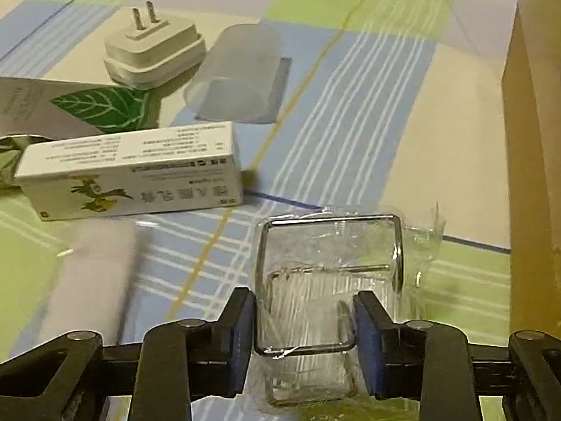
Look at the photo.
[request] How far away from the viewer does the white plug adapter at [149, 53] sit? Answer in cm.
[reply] Approximately 32.5 cm.
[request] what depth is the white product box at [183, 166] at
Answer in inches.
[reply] Roughly 9.9 in.
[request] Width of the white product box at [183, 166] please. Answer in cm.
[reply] I'd put it at 4.4 cm.
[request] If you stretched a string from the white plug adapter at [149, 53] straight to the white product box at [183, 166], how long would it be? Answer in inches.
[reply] My estimate is 4.6 in.
